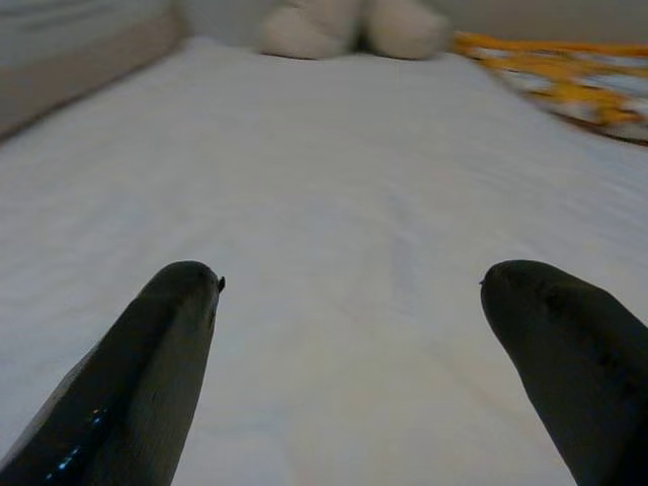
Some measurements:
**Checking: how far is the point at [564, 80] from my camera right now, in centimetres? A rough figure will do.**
82 cm from the camera.

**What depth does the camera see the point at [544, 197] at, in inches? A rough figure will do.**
About 18 in.

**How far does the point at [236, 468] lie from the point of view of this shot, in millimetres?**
215 mm, roughly.

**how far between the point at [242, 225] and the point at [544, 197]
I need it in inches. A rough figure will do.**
Around 13 in, point to point.

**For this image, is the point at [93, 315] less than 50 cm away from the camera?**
yes

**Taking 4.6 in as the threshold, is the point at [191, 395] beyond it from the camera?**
no

